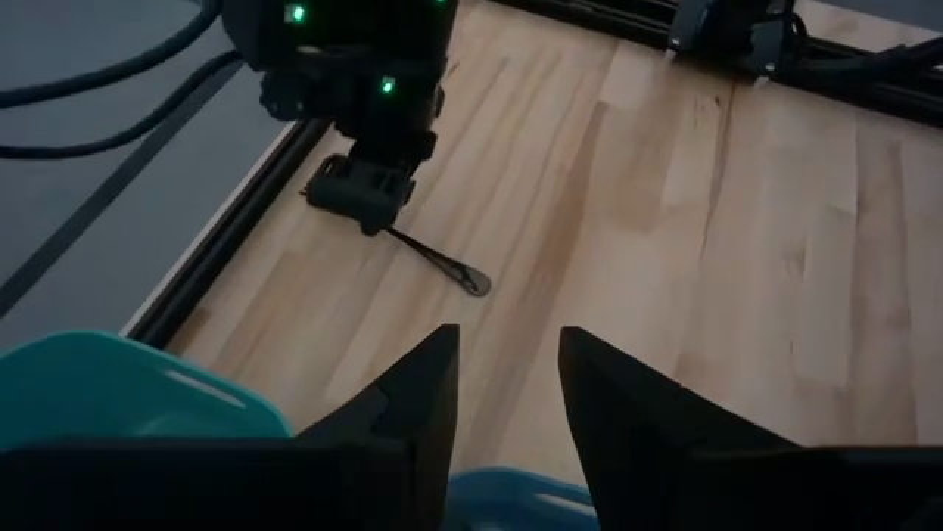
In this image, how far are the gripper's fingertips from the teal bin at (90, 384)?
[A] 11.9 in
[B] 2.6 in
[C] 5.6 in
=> [A]
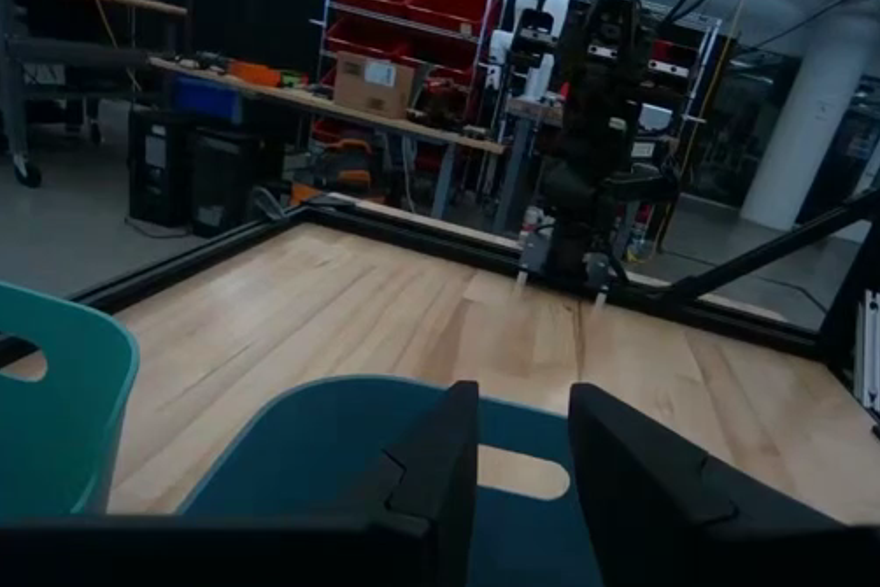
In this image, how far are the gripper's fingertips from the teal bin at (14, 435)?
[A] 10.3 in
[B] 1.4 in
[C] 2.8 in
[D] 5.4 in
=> [A]
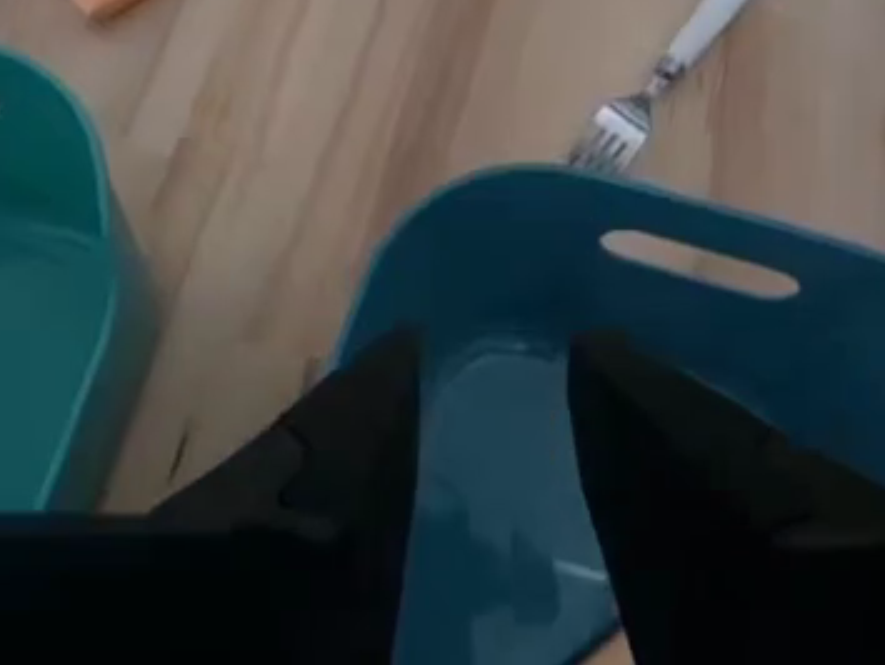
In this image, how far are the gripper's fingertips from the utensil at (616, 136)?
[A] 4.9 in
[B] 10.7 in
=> [B]
